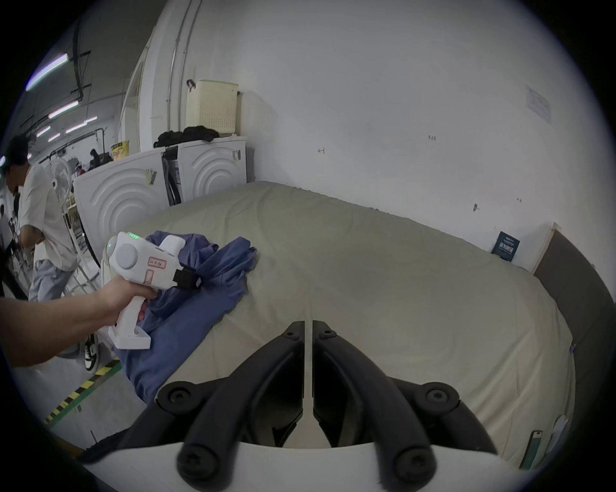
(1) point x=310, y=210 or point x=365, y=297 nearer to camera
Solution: Point x=365, y=297.
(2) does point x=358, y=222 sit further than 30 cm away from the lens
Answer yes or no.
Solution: Yes.
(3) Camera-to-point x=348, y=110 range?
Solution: 86.2 cm.
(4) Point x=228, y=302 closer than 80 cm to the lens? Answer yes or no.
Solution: Yes.
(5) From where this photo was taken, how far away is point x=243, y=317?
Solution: 33.4 cm.
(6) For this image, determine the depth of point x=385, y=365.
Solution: 26.1 cm.
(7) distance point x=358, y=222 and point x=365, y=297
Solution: 42.9 cm.
